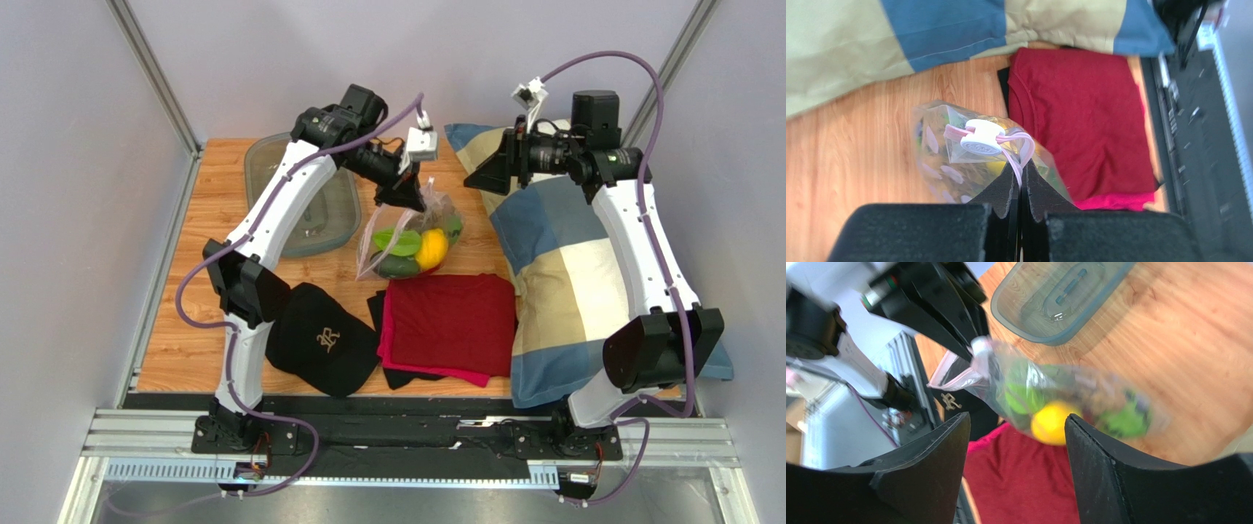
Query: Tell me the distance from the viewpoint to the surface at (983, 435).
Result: 528 millimeters
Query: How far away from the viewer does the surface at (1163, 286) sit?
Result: 474 millimeters
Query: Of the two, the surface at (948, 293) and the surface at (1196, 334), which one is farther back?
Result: the surface at (1196, 334)
